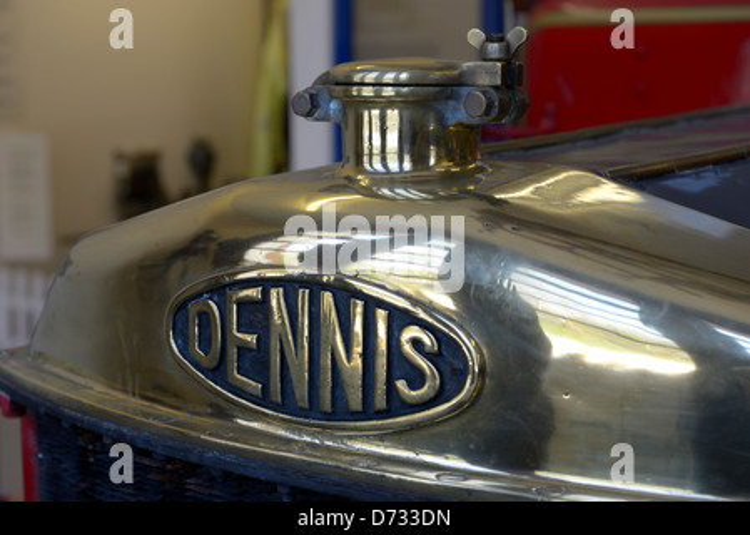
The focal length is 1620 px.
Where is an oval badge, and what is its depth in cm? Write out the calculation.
Location: (321, 351)
Edge pixels: (167, 321), (478, 378)
Size in the image = sqrt((478 - 167)^2 + (378 - 321)^2) = 316 px
Actual size ≈ 16.1 cm
Depth = focal length * actual size / size in the image = 1620 * 16.1 / 316 = 82.5 cm
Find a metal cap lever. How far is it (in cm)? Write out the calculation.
Location: (498, 44)
Edge pixels: (470, 44), (527, 39)
Size in the image = sqrt((527 - 470)^2 + (44 - 39)^2) = 57 px
Actual size ≈ 3.1 cm
Depth = focal length * actual size / size in the image = 1620 * 3.1 / 57 = 88.1 cm
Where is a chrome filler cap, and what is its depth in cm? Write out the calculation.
Location: (420, 109)
Edge pixels: (298, 114), (521, 89)
Size in the image = sqrt((521 - 298)^2 + (114 - 89)^2) = 224 px
Actual size ≈ 12.2 cm
Depth = focal length * actual size / size in the image = 1620 * 12.2 / 224 = 88.2 cm
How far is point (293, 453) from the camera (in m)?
0.832
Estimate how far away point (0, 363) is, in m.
0.996
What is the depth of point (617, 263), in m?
0.800
